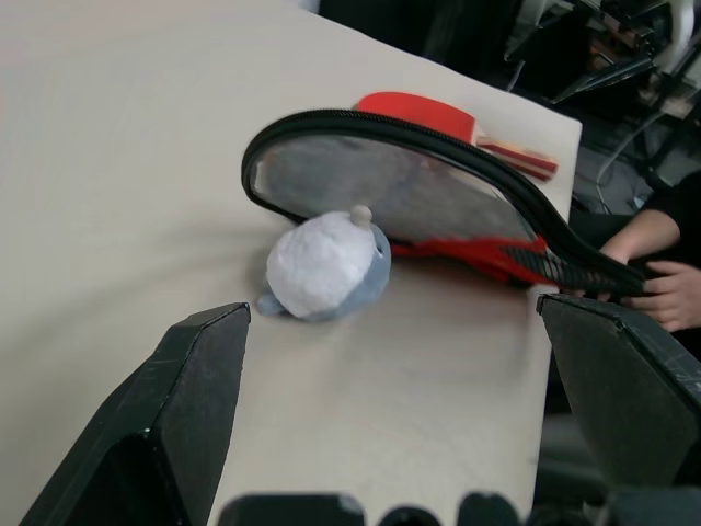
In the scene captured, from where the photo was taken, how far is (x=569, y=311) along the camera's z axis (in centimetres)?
9.4

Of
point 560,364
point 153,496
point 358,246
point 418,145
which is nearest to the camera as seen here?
point 153,496

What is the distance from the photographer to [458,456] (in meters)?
0.23

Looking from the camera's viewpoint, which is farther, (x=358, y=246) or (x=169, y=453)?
(x=358, y=246)

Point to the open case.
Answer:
[438,186]

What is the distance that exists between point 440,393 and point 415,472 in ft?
0.17

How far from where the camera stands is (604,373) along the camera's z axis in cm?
7.9

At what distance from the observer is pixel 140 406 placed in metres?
0.06

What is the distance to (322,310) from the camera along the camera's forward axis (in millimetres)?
244

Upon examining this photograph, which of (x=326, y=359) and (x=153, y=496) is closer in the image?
(x=153, y=496)

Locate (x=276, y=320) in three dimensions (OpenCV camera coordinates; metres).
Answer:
(-0.046, 0.033, 0.263)

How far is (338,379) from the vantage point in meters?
0.25

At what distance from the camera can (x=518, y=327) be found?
30.5 centimetres

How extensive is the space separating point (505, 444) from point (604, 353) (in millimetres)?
189

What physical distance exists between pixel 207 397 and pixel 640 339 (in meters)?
0.07

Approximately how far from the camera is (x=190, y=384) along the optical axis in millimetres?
69

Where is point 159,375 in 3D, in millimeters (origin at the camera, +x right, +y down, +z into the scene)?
(-30, 17, 67)
